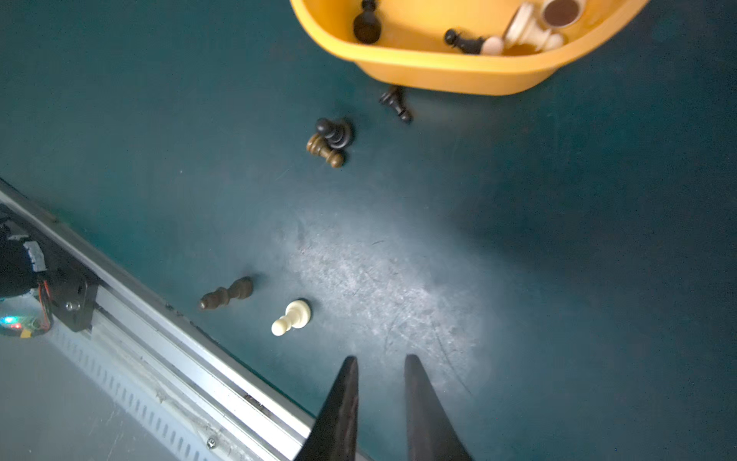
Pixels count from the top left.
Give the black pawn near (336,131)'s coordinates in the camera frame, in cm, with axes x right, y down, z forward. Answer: (-2.6, -6.4, 18.8)
